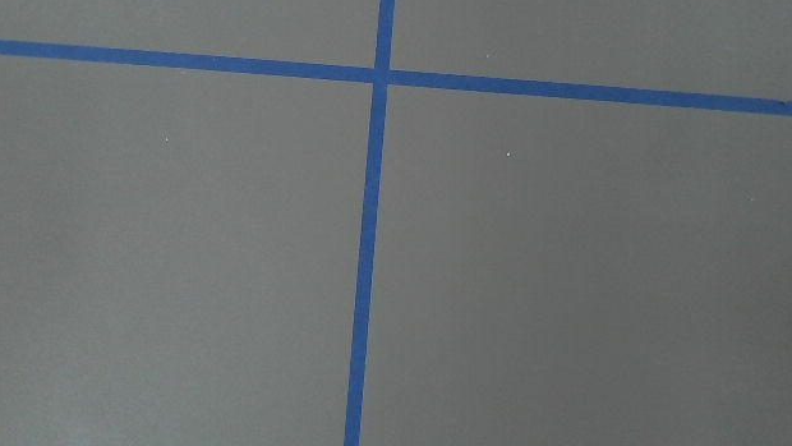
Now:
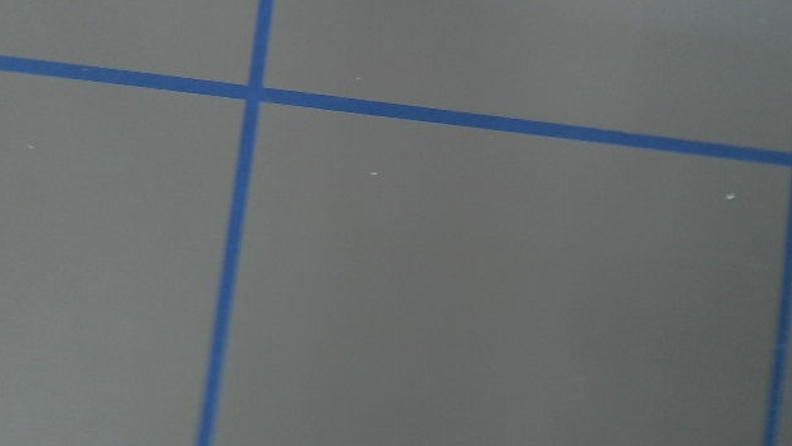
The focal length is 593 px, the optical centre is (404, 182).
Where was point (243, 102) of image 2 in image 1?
[370, 86]
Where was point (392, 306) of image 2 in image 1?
[532, 293]
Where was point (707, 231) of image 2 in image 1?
out of view
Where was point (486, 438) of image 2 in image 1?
[636, 432]
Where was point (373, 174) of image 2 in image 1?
[507, 155]
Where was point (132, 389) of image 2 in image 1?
[271, 380]
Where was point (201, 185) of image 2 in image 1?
[332, 173]
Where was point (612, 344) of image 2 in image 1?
[772, 330]
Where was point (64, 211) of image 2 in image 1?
[199, 203]
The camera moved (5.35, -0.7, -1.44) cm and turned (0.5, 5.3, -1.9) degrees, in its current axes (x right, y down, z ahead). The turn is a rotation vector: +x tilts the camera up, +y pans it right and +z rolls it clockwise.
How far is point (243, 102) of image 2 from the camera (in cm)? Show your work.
Same point in image 1: (370, 86)
Lens distortion: small
With the camera's turn undone = (370, 86) rotated by (-0.5, -5.3, 1.9) degrees = (318, 88)
Parallax in x = 318 - 243 = 75 px
Pixels from centre = 318 - 404 = -86 px
Depth = (focal length × move right - pixels from centre × move ahead) / parallax = (593 × 5.35 - (-86) × (-1.44)) / 75 = (3172.55 - 123.84) / 75 = 3048.71 / 75 = 40.6 cm
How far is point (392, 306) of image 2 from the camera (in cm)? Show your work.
Same point in image 1: (532, 293)
Lens distortion: small
With the camera's turn undone = (532, 293) rotated by (-0.5, -5.3, 1.9) degrees = (472, 300)
Parallax in x = 472 - 392 = 80 px
Pixels from centre = 472 - 404 = 68 px
Depth = (focal length × move right - pixels from centre × move ahead) / parallax = (593 × 5.35 - 68 × (-1.44)) / 80 = (3172.55 - (-97.92)) / 80 = 3270.47 / 80 = 40.9 cm
